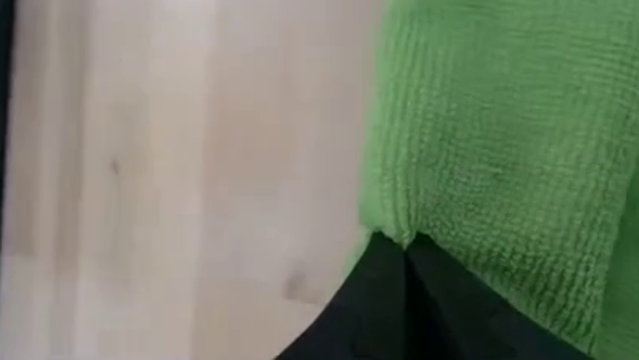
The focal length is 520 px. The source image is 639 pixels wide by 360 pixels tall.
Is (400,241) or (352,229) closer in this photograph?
(400,241)

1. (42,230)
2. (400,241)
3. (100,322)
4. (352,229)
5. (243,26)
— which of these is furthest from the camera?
(42,230)

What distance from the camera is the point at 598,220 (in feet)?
0.338

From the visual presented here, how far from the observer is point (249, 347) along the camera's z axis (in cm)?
18.8

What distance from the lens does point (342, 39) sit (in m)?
0.168

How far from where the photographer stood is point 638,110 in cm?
10.4

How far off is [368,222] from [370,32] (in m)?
0.072

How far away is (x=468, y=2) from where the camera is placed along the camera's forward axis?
0.113 m

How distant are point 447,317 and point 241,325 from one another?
13.2 centimetres

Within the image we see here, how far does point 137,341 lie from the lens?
234mm

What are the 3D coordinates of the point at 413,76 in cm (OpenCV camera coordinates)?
(2.1, -2.3, 11.3)

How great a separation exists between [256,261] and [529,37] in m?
0.118

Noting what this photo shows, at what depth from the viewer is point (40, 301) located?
0.294 metres

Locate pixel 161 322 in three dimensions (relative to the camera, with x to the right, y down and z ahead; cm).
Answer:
(-6.5, 5.9, 22.2)

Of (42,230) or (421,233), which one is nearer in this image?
(421,233)

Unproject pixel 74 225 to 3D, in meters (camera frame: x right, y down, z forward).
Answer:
(-0.123, 0.023, 0.273)

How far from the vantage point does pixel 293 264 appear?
0.176 meters

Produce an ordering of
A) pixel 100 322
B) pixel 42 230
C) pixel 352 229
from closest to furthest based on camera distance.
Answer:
pixel 352 229 → pixel 100 322 → pixel 42 230

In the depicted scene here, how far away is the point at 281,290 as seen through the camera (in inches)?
7.05

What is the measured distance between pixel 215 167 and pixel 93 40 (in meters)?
0.117

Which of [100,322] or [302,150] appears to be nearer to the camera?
[302,150]

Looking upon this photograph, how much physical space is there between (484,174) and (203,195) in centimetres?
12.7

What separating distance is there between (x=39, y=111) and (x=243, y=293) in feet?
0.619
